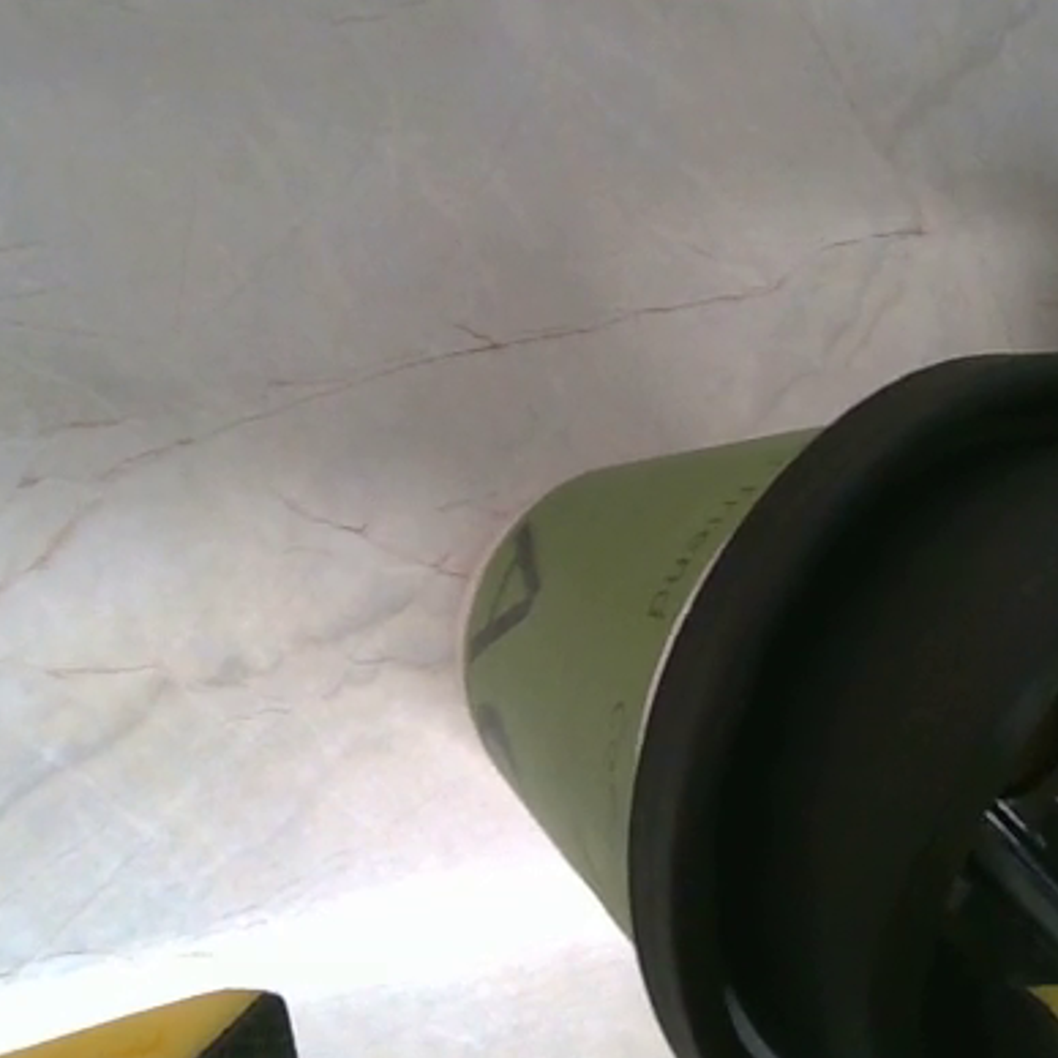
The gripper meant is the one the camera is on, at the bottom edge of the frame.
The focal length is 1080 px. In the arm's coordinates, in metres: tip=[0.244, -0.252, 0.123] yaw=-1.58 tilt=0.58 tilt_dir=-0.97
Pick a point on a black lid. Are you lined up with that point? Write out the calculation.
Black lid: pixel (985, 696)
Going straight down, the gripper lands at: (642, 1044)
Gap right in the image ≈ 0.017 m
Gap up in the image ≈ 0.032 m
Image right, in the arm's axes = (cos(yaw), sin(yaw)) = (cos(-1.58), sin(-1.58)) = (-0.009, -1.000)
Image up, in the arm's axes = (-sin(yaw), cos(yaw)) = (1.000, -0.009)
Move = gap right × image right + gap up × image up = 0.017 × (-0.009, -1.000) + 0.032 × (1.000, -0.009) = (0.032, -0.017) m
Target = tip + move = (0.244, -0.252) + (0.032, -0.017) = (0.276, -0.269) m
Distance to move = √(0.032² + (-0.017)²) = 0.036 m
Lined up (within 0.02 m)? 0.036 ≥ 0.02, so no
